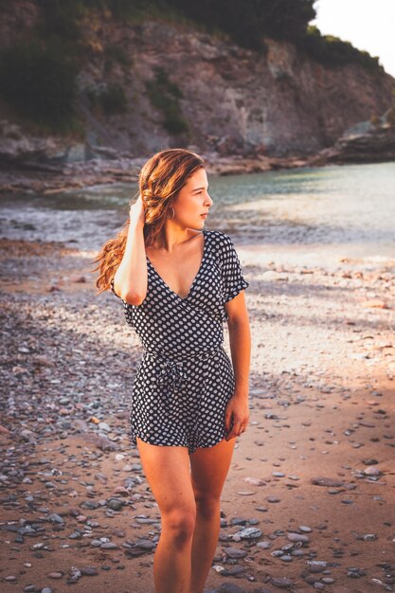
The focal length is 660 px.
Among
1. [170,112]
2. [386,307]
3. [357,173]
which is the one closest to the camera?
[386,307]

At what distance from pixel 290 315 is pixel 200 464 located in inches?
245

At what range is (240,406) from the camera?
271 cm

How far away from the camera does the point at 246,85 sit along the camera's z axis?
60562mm

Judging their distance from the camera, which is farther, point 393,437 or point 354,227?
point 354,227

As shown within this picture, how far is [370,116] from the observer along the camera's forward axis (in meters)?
76.0

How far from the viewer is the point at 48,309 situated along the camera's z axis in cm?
874

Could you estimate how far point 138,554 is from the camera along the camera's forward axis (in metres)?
3.49

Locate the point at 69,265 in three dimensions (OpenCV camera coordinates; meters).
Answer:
(-2.50, -0.60, 13.00)

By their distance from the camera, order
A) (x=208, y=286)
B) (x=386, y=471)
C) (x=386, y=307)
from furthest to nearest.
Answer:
(x=386, y=307) → (x=386, y=471) → (x=208, y=286)

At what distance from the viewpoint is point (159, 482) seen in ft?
8.13

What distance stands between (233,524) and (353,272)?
29.3ft

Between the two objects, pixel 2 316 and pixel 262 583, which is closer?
pixel 262 583

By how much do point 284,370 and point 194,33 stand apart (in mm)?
55166

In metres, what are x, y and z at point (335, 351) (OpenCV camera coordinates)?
(1.50, 0.60, 7.21)

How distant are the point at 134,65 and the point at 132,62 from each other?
329 millimetres

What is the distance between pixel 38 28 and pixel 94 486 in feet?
155

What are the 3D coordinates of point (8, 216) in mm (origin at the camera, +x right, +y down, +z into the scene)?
(-6708, -2849, 23625)

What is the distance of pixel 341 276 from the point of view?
462 inches

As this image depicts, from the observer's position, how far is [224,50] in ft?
193

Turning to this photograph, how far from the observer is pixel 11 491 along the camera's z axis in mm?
4082

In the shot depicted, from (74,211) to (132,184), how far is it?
12913mm

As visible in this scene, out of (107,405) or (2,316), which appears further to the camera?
(2,316)
